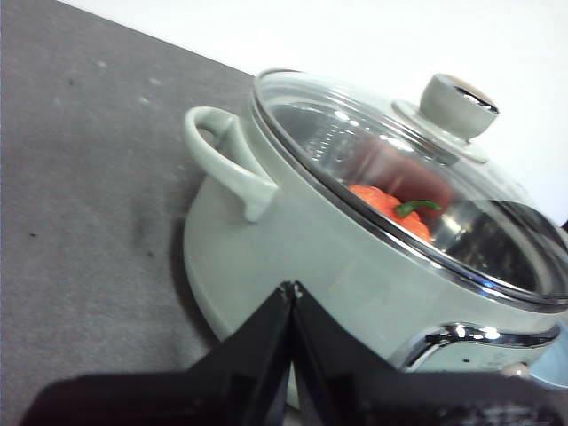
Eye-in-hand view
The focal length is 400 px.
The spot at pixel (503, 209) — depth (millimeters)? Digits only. 313
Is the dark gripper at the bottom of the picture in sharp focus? No, the gripper at the bottom looks blurry.
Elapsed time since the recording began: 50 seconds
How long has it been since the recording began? It has been 50 seconds since the recording began.
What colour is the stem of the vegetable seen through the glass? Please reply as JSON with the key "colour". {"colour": "green"}
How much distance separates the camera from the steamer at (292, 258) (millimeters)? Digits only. 197
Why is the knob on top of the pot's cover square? The knob isn't square; it is rounded.
